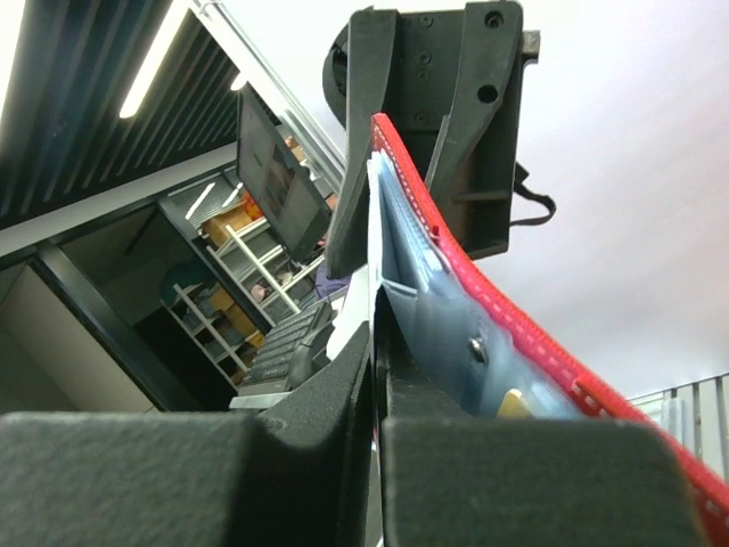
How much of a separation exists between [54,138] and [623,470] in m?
3.912

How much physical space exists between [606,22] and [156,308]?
4.579m

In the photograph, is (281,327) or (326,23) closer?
(326,23)

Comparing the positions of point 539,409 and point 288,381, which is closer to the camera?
point 539,409

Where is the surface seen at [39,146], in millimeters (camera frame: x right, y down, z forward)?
(-2069, -812, 3258)

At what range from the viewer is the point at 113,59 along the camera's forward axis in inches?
119.53

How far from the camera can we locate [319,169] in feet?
2.516

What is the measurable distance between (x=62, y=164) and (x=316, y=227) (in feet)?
11.853

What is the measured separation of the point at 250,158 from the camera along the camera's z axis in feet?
2.548

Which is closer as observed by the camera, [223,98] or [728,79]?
[728,79]

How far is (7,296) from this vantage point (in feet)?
13.791

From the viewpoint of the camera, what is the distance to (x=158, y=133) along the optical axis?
406.9cm

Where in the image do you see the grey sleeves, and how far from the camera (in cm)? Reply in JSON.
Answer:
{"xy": [434, 291], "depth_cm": 11.5}

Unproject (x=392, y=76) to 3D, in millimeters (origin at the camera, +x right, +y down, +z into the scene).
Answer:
(12, -80, 198)

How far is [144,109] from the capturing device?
3.675 meters

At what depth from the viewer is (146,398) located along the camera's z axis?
156.42 inches

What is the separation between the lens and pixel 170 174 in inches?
182.04

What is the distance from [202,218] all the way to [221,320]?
0.967 metres
